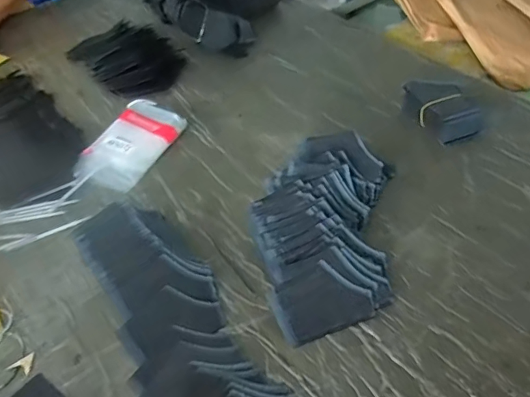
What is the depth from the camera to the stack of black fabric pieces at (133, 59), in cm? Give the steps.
Edges: (97, 34), (167, 88)
Actual size parallel to the image plane ≈ 17.1 cm
Size in pixels = √((167 − 97)² + (88 − 34)²) = 88 px
Focal length ≈ 460 px
Depth = focal length × actual size / size in pixels = 460 × 17.1 / 88 = 89.4 cm
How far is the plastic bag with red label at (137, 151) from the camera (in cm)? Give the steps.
Edges: (163, 108), (96, 182)
Actual size parallel to the image plane ≈ 15.8 cm
Size in pixels = √((163 − 96)² + (182 − 108)²) = 100 px
Depth = focal length × actual size / size in pixels = 460 × 15.8 / 100 = 72.7 cm
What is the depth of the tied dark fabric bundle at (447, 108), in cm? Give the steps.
Edges: (412, 80), (470, 136)
Actual size parallel to the image plane ≈ 12.5 cm
Size in pixels = √((470 − 412)² + (136 − 80)²) = 81 px
Depth = focal length × actual size / size in pixels = 460 × 12.5 / 81 = 71.0 cm
